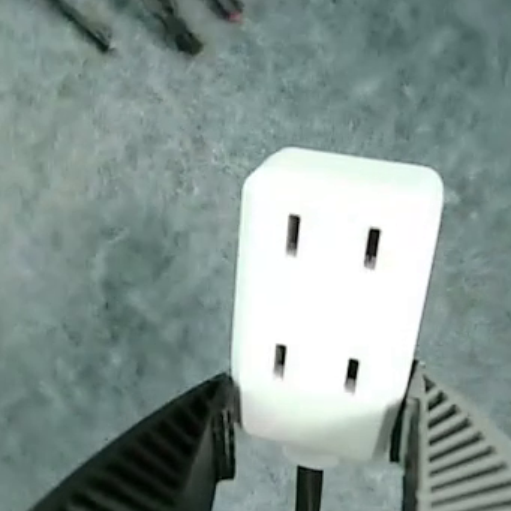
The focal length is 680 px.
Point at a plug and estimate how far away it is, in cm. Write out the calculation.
Pixel: (337, 228)
Endpoints: (234, 298), (420, 324)
Apparent span = √((420 - 234)² + (324 - 298)²) = 188 px
Actual span ≈ 3.2 cm
Distance = focal length × actual span / apparent span = 680 × 3.2 / 188 = 11.6 cm
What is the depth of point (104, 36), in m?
0.195
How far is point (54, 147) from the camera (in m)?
0.207
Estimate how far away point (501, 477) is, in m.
0.096
